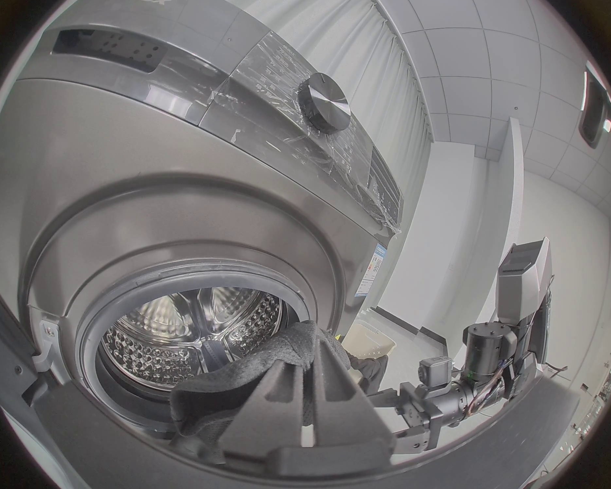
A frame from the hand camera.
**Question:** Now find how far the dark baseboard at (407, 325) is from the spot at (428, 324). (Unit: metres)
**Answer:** 0.344 meters

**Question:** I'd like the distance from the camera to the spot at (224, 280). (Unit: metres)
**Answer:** 0.142 meters

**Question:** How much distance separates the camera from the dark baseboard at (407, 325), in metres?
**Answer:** 2.033 meters

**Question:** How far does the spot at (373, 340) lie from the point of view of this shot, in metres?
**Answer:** 0.816 meters

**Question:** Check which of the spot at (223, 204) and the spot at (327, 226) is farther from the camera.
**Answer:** the spot at (327, 226)

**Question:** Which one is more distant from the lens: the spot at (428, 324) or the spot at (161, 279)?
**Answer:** the spot at (428, 324)

